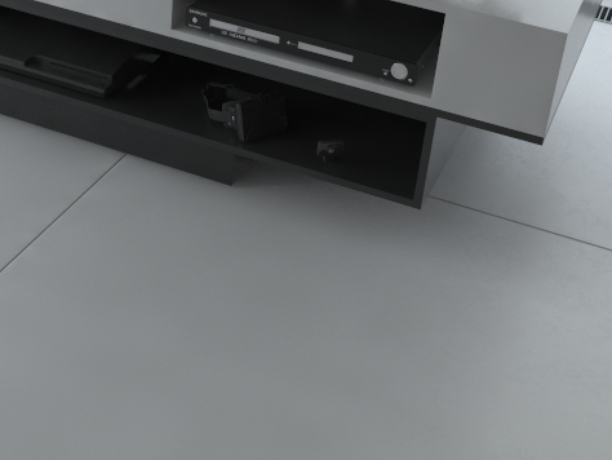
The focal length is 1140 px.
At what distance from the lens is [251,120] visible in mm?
2103

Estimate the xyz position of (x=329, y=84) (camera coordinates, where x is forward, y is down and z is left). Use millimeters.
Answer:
(1956, -249, -42)

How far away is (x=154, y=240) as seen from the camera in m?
2.06

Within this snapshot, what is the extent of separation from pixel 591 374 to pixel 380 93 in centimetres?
56

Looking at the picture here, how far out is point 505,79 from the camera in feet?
6.02

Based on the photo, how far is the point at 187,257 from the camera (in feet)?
6.65

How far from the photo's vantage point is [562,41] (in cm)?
177

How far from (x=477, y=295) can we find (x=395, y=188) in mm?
229

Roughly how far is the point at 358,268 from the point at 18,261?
0.59m

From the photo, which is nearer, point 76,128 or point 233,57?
point 233,57

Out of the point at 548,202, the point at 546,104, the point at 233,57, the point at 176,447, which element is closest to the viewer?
the point at 176,447

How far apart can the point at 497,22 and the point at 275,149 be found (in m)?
0.51

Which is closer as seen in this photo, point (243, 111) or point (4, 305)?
point (4, 305)

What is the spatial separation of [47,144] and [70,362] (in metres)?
0.64

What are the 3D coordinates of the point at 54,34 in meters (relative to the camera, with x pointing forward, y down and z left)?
(2.25, -0.39, 0.51)

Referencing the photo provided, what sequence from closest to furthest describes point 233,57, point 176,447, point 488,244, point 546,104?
point 176,447 < point 546,104 < point 233,57 < point 488,244

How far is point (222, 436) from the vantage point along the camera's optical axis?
1698 mm

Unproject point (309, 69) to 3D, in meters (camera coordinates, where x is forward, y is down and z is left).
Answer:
(1.95, -0.28, -0.01)

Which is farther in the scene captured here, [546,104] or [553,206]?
[553,206]

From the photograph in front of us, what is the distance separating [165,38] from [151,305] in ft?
1.58

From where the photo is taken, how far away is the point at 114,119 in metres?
2.24

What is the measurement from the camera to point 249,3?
2.02 m

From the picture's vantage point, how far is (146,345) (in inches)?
72.1
